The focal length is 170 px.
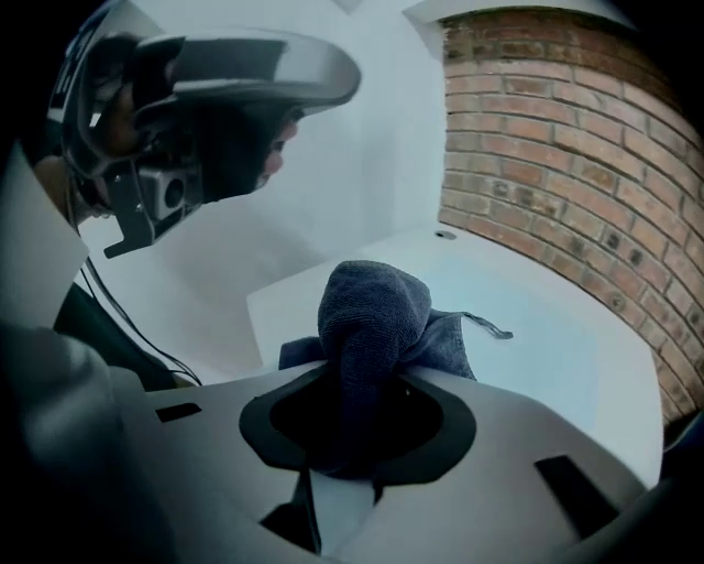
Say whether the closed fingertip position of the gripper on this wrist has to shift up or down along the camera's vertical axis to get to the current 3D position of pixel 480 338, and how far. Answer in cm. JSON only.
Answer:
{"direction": "down", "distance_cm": 3.2}

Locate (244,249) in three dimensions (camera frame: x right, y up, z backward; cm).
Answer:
(-21.5, 5.4, -28.6)

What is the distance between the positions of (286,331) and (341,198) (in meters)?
0.29

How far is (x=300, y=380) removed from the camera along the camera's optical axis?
2.86 inches

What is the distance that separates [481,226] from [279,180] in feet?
1.81

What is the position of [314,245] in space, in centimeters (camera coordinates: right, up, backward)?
(-9.3, 7.3, -36.3)

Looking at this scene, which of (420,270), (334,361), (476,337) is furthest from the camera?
(420,270)

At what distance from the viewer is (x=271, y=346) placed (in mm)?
208

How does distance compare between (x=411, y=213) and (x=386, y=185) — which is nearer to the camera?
(x=386, y=185)

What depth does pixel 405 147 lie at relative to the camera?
358 mm

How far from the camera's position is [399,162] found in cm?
37.5

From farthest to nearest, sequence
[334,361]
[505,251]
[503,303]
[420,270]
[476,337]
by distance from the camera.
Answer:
[505,251] > [420,270] > [503,303] > [476,337] > [334,361]

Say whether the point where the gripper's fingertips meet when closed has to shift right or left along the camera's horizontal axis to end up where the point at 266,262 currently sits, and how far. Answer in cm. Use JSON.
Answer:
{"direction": "left", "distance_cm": 17.8}

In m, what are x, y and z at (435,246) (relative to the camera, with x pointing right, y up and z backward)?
(0.207, 0.082, -0.409)

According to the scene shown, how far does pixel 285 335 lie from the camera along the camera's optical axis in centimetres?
22.4

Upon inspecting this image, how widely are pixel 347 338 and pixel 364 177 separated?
0.37 m

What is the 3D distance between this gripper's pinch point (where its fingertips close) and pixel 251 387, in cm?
6.1

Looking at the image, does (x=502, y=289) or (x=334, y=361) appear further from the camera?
(x=502, y=289)

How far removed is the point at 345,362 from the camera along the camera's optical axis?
3.18 inches

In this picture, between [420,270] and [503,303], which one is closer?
[503,303]

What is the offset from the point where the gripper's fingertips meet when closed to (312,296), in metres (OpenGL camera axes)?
(-0.069, 0.019, -0.181)

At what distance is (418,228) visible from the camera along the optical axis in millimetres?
508

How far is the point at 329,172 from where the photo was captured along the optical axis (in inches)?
12.01

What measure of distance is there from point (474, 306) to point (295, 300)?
12.05 inches

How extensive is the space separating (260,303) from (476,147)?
0.67 meters

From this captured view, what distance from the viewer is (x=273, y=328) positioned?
234mm

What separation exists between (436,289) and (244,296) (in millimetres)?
390
